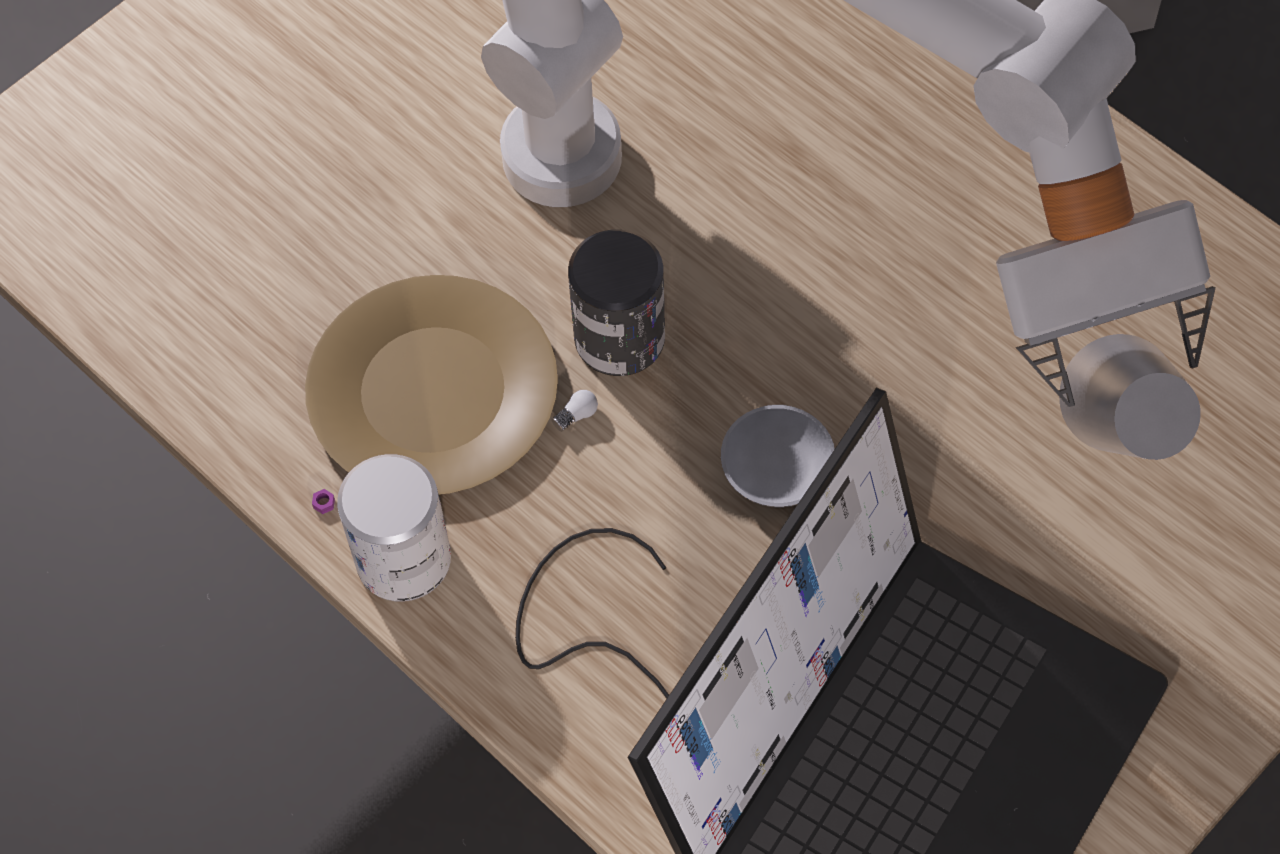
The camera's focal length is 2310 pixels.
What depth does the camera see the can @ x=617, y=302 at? approx. 5.8 feet
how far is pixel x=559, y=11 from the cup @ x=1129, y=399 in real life approx. 1.7 feet
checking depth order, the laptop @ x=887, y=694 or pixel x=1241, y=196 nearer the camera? the laptop @ x=887, y=694
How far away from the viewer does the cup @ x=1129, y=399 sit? approx. 5.2 feet
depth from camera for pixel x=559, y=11 approx. 5.8 feet
